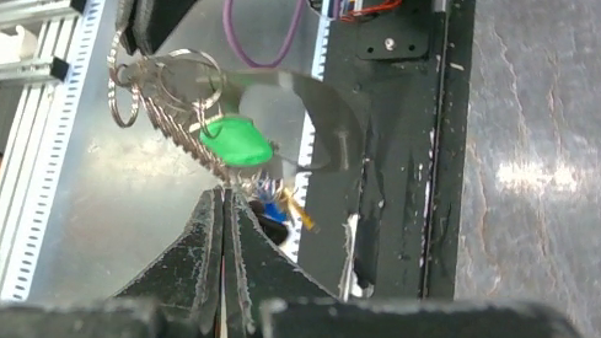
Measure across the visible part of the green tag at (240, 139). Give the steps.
Actual size ≈ 1.8 cm
Edge pixels: (223, 160), (252, 126)
Size in pixels = √((252 - 223)² + (160 - 126)²) = 45 px
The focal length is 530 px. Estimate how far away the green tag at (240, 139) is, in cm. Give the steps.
Depth = focal length · actual size / size in pixels = 530 · 1.8 / 45 = 21.2 cm
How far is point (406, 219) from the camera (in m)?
0.467
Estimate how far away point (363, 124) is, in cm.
51.0
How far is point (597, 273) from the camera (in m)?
0.388
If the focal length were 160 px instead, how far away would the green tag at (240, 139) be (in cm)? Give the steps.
Depth = focal length · actual size / size in pixels = 160 · 1.8 / 45 = 6.4 cm
